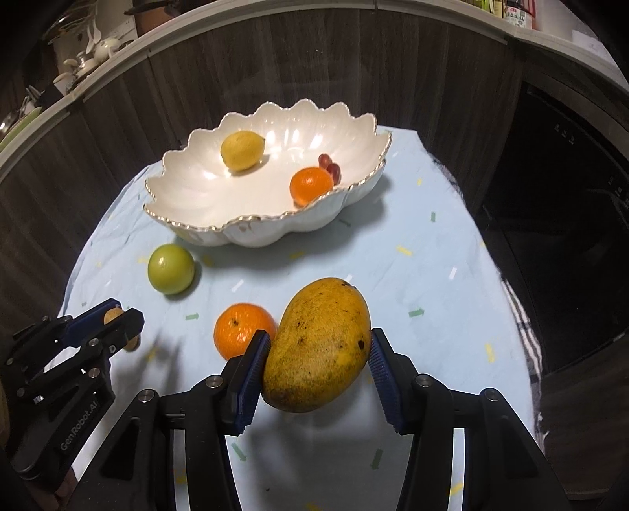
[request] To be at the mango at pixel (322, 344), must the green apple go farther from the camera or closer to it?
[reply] Closer
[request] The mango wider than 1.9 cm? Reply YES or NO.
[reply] YES
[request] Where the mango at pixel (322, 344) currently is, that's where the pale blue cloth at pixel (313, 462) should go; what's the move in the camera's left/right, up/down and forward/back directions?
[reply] Right by 0 cm / up by 10 cm / back by 3 cm
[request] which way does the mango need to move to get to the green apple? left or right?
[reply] Left
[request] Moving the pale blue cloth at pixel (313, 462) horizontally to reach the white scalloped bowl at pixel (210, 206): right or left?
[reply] Left
